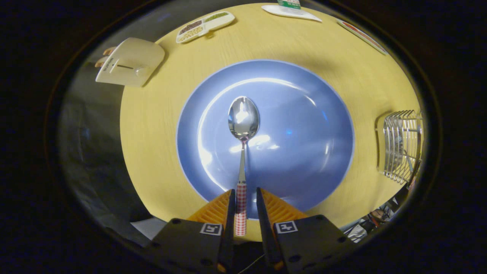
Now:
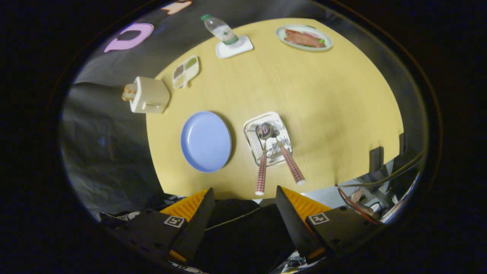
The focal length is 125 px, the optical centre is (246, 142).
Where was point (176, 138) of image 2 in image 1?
[162, 133]
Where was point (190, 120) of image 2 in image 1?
[210, 85]
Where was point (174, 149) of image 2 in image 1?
[158, 156]
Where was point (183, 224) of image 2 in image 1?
on the gripper
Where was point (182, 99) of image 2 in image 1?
[190, 56]
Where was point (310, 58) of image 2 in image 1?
out of view
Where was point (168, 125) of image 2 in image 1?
[150, 104]
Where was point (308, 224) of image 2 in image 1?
on the gripper
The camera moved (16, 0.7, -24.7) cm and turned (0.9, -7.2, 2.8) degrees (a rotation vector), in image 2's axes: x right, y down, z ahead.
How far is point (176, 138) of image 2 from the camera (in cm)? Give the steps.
Same point in image 1: (162, 133)
Lens distortion: too large to triangulate
Depth ~ 45.8 cm
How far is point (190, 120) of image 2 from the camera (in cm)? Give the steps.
Same point in image 1: (210, 85)
Lens distortion: too large to triangulate
Depth ~ 38.8 cm
